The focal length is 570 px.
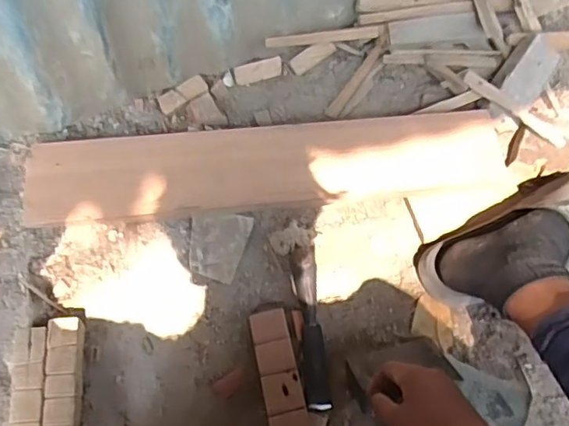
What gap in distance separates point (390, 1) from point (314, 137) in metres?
0.230

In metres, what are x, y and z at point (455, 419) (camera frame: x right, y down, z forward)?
(0.133, 0.161, 0.448)

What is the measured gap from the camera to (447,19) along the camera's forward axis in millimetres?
775

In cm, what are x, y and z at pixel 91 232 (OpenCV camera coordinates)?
(-23.0, 2.3, 67.3)

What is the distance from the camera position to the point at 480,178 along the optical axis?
73.8 centimetres

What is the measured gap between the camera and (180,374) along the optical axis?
2.040ft

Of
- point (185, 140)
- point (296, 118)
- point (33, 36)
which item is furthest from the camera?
point (296, 118)

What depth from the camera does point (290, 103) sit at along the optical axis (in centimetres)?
78.3

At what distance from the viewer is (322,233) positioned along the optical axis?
2.325ft

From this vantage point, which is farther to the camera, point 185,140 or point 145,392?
point 185,140

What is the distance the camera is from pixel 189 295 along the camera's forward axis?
65.9 centimetres

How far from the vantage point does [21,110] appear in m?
0.685

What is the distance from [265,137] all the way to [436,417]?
37.7 centimetres

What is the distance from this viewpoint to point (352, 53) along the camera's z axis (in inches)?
32.22

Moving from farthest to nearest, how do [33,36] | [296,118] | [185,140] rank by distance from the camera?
[296,118] → [185,140] → [33,36]

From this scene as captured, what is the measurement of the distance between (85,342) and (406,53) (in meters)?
0.552

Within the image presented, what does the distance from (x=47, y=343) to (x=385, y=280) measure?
38.6 centimetres

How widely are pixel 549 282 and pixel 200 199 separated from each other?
38.2cm

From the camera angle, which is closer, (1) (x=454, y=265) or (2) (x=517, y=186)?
(1) (x=454, y=265)

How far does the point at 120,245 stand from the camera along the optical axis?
673mm

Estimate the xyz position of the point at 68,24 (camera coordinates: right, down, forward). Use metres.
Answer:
(-0.240, -0.209, 0.626)

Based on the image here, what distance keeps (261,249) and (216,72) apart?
10.06 inches

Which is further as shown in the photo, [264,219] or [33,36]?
[264,219]
